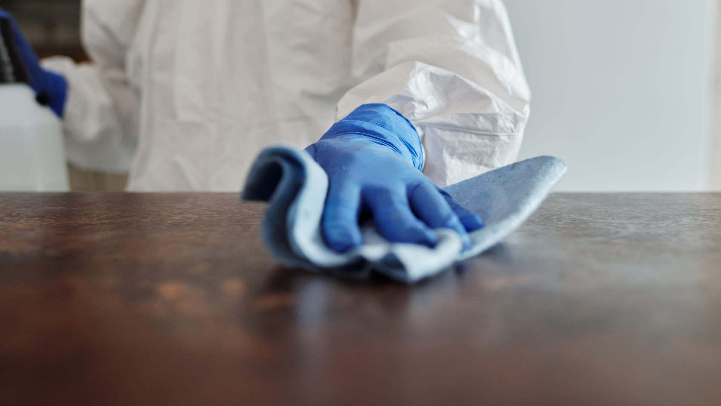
> How far does the camera sit from the blue nitrile glove at <382, 182>?
A) 158 centimeters
B) 101 centimeters
C) 245 centimeters
D) 65 centimeters
D
> Which one is more distant from the lens: the spot at <372, 276> or the spot at <539, 181>?
A) the spot at <539, 181>
B) the spot at <372, 276>
A
> How far is the blue nitrile glove at <382, 182> away from the spot at <372, 276>?
A) 17 centimeters
B) 9 centimeters
C) 25 centimeters
D) 12 centimeters
D
